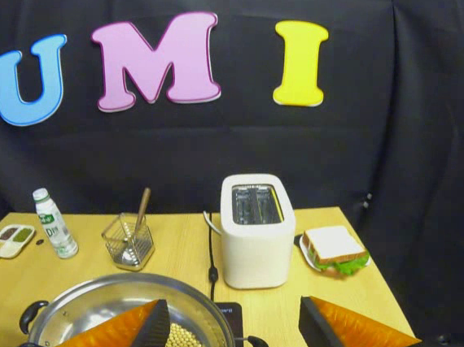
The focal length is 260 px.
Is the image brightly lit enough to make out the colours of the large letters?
Yes, clearly lit
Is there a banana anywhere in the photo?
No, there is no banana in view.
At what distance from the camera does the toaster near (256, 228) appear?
About 423 millimetres
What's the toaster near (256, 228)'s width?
About 127 millimetres
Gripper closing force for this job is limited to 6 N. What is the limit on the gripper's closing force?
6 N
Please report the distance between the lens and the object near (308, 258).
About 547 millimetres
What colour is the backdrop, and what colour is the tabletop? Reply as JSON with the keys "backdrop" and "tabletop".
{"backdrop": "black", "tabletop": "light yellow-brown"}
